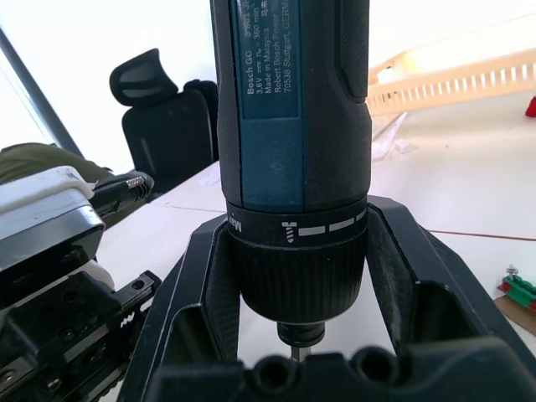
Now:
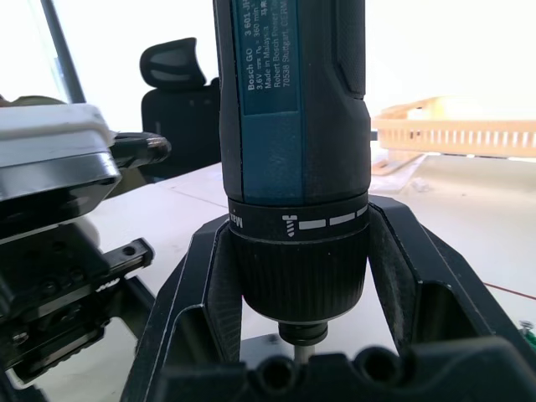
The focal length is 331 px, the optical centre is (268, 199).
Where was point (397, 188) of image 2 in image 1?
[381, 155]
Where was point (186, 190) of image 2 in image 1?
[180, 203]
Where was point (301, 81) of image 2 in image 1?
moved
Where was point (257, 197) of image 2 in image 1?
moved
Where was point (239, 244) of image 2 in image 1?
on the gripper
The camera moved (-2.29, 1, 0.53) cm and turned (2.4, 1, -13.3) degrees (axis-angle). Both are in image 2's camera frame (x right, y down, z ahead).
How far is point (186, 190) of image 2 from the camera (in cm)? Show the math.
In image 1: (180, 203)
Lens distortion: small
With the camera's turn undone = (180, 203) rotated by (-2.4, -1, 13.3) degrees = (174, 196)
Parallax in x = 174 - 186 = -12 px
Pixels from centre = 174 - 268 = -94 px
Depth = (focal length * move right - pixels from centre * move ahead) / parallax = (331 * (-2.29) - (-94) * 0.53) / (-12) = (-757.99 - (-49.82)) / (-12) = -708.17 / (-12) = 59.0 cm
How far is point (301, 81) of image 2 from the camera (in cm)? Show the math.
In image 1: it moved, so can't triangulate
Depth ~ 6.7 cm
